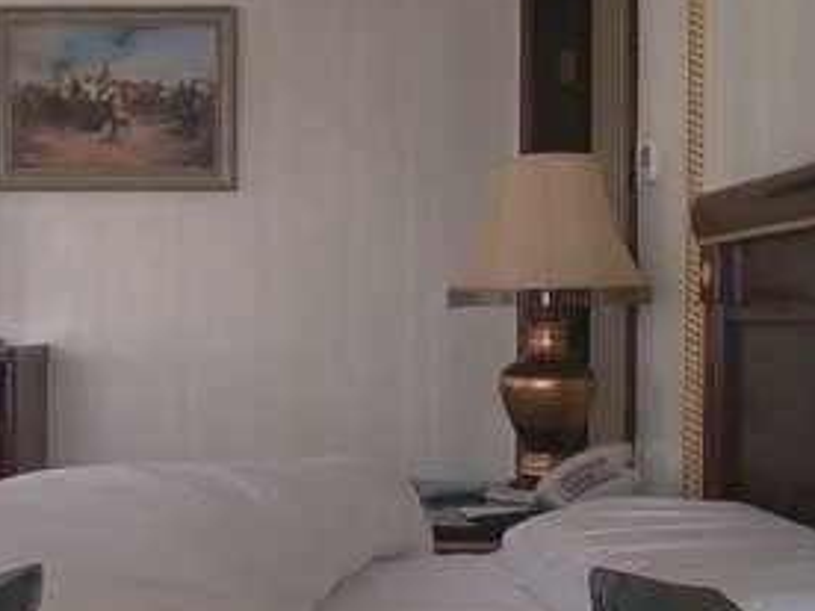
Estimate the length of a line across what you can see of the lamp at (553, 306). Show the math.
Physical size ≈ 54.8 cm
Endpoints: (504, 165), (589, 405)
Size in pixels = √((589 − 504)² + (405 − 165)²) = 255 px
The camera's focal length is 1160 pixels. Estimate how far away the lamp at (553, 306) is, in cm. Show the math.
Depth = focal length × physical size / size in pixels = 1160 × 54.8 / 255 = 249.3 cm
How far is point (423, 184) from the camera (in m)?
3.805
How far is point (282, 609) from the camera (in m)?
1.291
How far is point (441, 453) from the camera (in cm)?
380.1
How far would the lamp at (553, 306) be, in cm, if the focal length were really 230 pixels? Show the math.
Depth = focal length × physical size / size in pixels = 230 × 54.8 / 255 = 49.4 cm
